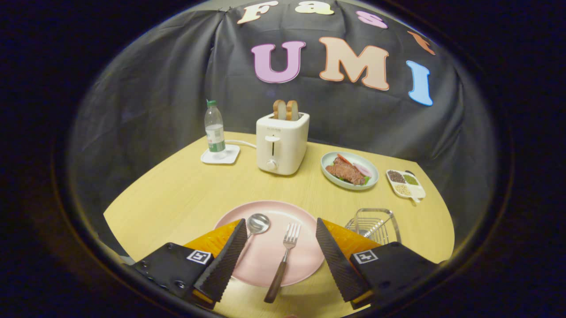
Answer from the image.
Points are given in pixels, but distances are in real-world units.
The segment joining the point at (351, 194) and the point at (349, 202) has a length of three centimetres.
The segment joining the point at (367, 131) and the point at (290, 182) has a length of fifty centimetres.
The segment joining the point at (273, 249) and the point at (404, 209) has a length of thirty-seven centimetres.
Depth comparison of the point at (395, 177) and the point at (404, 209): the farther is the point at (395, 177).
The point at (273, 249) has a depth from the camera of twenty-two centimetres.
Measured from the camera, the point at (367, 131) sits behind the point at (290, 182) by twenty-one centimetres.
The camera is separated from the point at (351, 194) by thirty-six centimetres.
